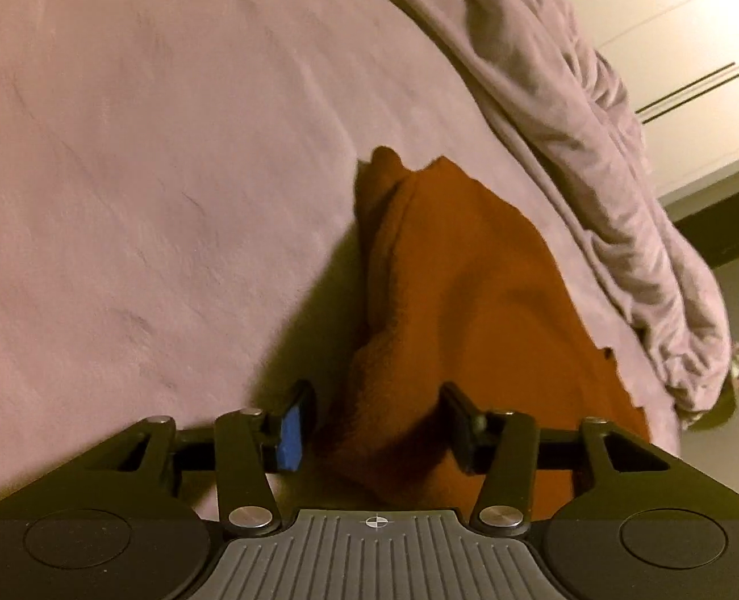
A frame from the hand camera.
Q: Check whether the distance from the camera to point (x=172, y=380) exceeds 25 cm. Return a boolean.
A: false
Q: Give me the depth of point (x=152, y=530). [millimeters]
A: I'd say 53 mm.
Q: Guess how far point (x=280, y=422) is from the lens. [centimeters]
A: Estimated at 10.3 cm.
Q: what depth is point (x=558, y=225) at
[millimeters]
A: Maybe 485 mm.
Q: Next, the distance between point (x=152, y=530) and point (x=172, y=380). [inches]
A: Estimated: 3.1 in.
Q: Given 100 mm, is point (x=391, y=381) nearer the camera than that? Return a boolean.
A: false
